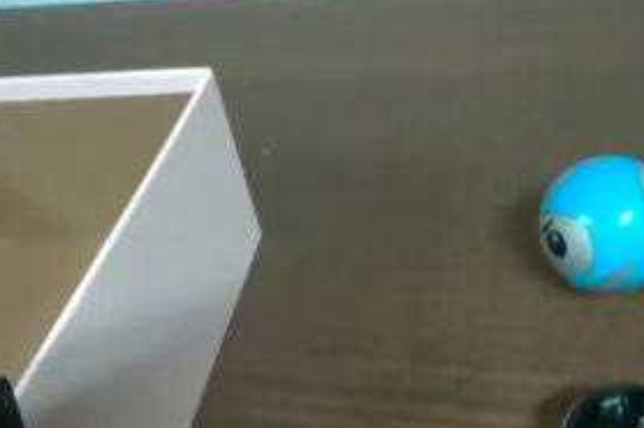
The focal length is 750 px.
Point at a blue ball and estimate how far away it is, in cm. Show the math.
Pixel: (610, 204)
Edges: (611, 156), (611, 290)
Apparent size = 290 - 156 = 134 px
Physical size ≈ 5.7 cm
Depth = focal length * physical size / apparent size = 750 * 5.7 / 134 = 31.9 cm
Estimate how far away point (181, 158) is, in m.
0.301
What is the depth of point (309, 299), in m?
0.359
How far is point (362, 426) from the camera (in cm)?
30.0
